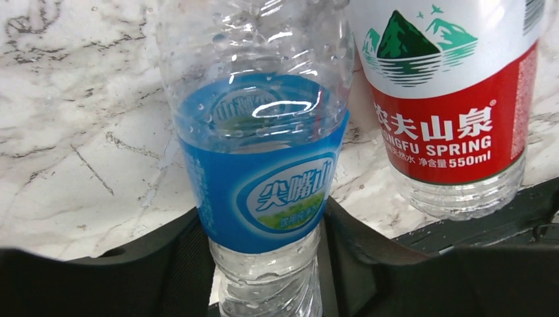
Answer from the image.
Q: Locate a red bottle with one point. If it isn't there, say not visible.
A: (455,112)
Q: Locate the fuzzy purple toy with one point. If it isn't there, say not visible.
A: not visible
Q: Along the viewing direction, how far away is pixel (543,24) in cm? Number only.
A: 16.9
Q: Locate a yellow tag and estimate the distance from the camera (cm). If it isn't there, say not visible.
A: not visible
Q: What is the direct line distance between the table @ (79,132) and pixel (66,248) in cm? Number only. If it isn't there, say not visible.
A: 7.4
